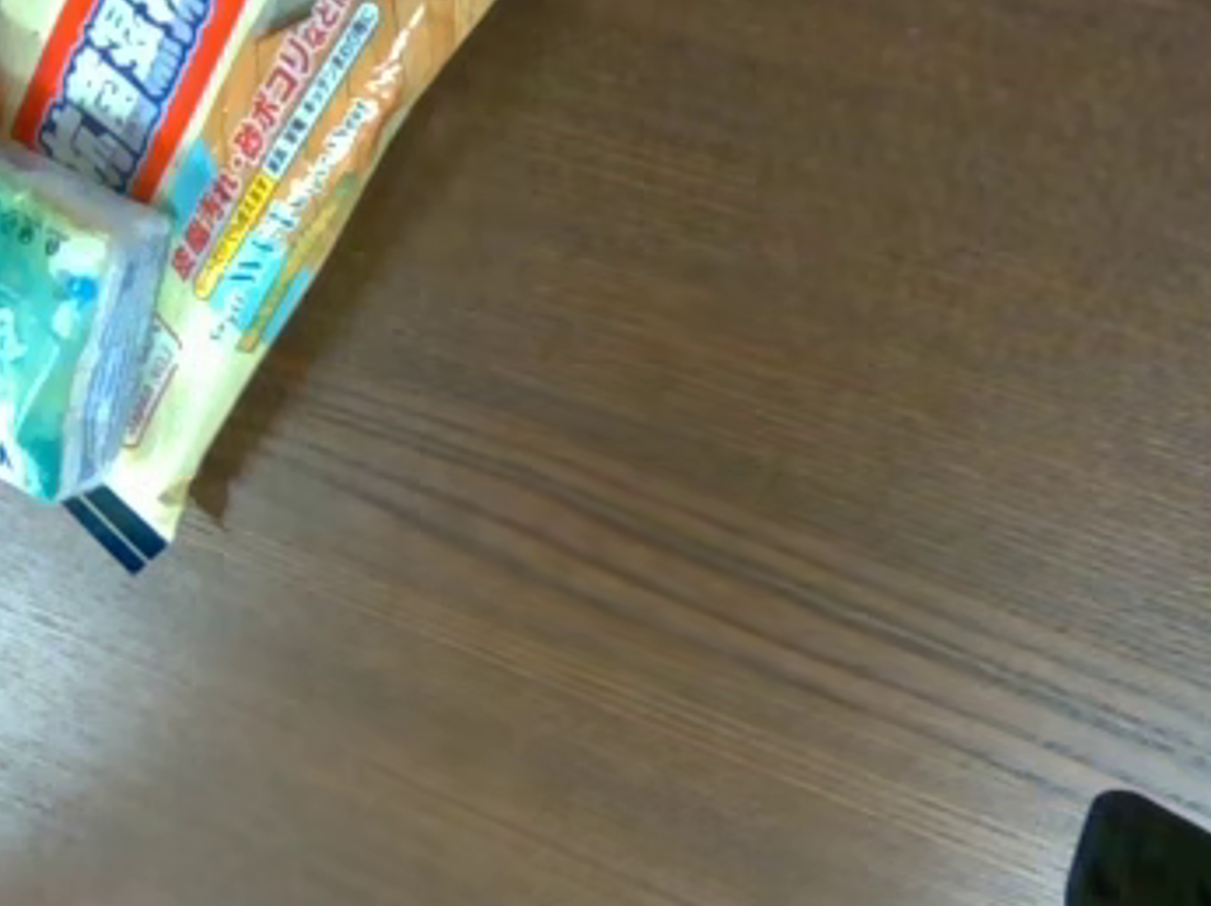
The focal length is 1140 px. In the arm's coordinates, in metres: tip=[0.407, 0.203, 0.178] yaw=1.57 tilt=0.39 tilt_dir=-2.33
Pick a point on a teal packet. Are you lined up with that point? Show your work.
Teal packet: pixel (47, 243)
Going straight down, the gripper lands at: (745, 458)
Offset right in the picture ≈ -0.148 m
Offset up in the picture ≈ 0.049 m
Picture right, in the arm's axes = (cos(yaw), sin(yaw)) = (cos(1.57), sin(1.57)) = (0.001, 1.000)
Picture up, in the arm's axes = (-sin(yaw), cos(yaw)) = (-1.000, 0.001)
Move = offset right × picture right + offset up × picture up = -0.148 × (0.001, 1.000) + 0.049 × (-1.000, 0.001) = (-0.049, -0.148) m
Goal = tip + move = (0.407, 0.203) + (-0.049, -0.148) = (0.358, 0.055) m
Length of the move = √((-0.049)² + (-0.148)²) = 0.156 m
Lined up (within 0.02 m)? 0.156 ≥ 0.02, so no
